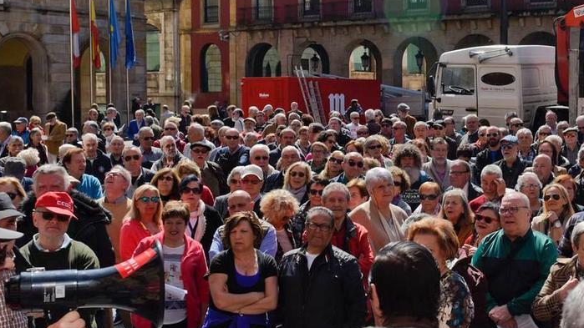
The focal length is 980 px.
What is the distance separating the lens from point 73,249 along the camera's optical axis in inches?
249

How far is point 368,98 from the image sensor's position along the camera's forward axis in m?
29.3

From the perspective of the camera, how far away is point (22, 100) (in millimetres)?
34802

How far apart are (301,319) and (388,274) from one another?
2.53m

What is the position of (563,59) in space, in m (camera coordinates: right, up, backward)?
(6.51, 2.50, -23.38)

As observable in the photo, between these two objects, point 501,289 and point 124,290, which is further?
point 501,289

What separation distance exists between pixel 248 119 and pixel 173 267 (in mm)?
10434

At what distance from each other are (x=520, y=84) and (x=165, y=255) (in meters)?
17.1

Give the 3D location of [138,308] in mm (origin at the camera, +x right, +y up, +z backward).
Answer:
(-570, -535, -3623)

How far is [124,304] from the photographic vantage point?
3.59 metres

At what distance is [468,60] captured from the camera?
23958 mm

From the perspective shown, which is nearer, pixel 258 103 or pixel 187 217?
pixel 187 217

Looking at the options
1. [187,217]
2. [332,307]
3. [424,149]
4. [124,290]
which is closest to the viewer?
[124,290]

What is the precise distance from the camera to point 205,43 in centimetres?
4814

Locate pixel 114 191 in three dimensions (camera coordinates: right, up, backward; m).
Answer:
(-1.64, -0.25, -9.02)

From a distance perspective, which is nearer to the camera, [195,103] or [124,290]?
[124,290]

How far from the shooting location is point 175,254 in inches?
289

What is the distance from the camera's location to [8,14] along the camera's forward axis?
30655 millimetres

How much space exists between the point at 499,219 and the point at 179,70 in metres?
42.3

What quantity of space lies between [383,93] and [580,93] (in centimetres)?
1397

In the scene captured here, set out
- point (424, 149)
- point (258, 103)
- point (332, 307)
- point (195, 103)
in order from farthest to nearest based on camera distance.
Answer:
point (195, 103) > point (258, 103) > point (424, 149) > point (332, 307)

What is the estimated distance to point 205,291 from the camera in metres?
7.28

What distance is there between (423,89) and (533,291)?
90.5ft
